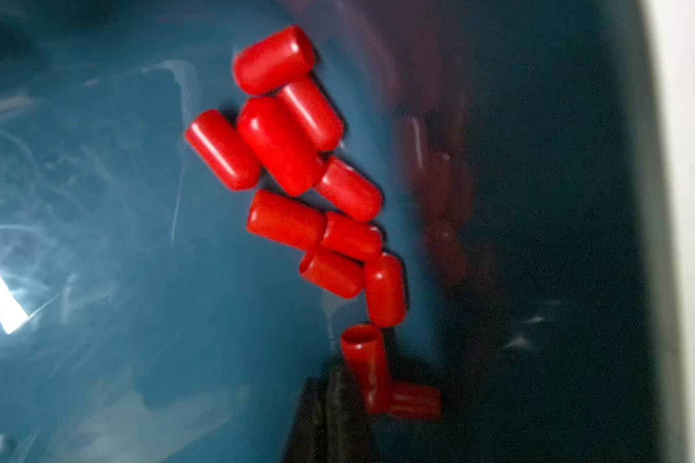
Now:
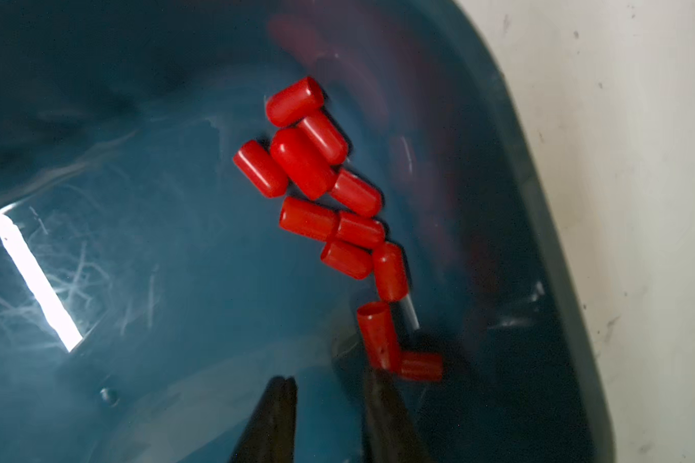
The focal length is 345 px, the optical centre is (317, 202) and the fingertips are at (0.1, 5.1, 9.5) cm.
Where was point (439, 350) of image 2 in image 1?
[436, 381]
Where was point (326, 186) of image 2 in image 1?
[311, 179]
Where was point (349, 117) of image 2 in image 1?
[346, 88]
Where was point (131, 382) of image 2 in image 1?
[33, 427]
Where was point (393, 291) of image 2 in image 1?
[387, 314]
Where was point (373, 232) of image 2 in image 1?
[368, 240]
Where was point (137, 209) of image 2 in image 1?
[45, 197]
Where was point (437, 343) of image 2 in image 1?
[433, 372]
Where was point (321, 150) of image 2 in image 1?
[308, 130]
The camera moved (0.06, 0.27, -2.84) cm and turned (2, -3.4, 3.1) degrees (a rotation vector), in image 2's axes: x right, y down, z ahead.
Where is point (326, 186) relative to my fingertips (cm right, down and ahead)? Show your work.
In image 1: (311, 179)
Lens distortion: small
Without the rotation = (311, 179) rotated by (-2, 3.4, -3.1) degrees = (331, 191)
Disparity in x = 331 - 326 = 5 px, too small to triangulate
Depth by eye ~ 11.4 cm
Right of the camera = (x - centre x) * depth / focal length = (326 - 317) * 11.4 / 345 = 0.3 cm
Down from the camera = (y - centre y) * depth / focal length = (186 - 202) * 11.4 / 345 = -0.5 cm
From the fingertips = (right, down, depth) - fingertips = (0.3, -0.5, 11.4) - (0.1, 5.1, 9.5) = (0.2, -5.6, 1.9) cm
Would the fingertips close on that exact spot? no
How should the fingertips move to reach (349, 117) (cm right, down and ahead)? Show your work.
In image 1: (346, 88)
Lens distortion: small
Without the rotation = (346, 88) rotated by (-2, 3.4, -3.1) degrees = (360, 99)
Disparity in y = 99 - 117 = -18 px
Pixels from centre = 99 - 202 = -103 px
Depth = (focal length * move down - pixels from centre * move ahead) / disparity = (345 * 0.27 - (-103) * (-2.84)) / (-18) = (93.15 - 292.52) / (-18) = -199.37 / (-18) = 11.1 cm
Right of the camera ~ 1.0 cm
Down from the camera ~ -2.5 cm
From the fingertips = (right, down, depth) - fingertips = (1.0, -2.5, 11.1) - (0.1, 5.1, 9.5) = (0.9, -7.6, 1.6) cm
Would the fingertips close on that exact spot? no
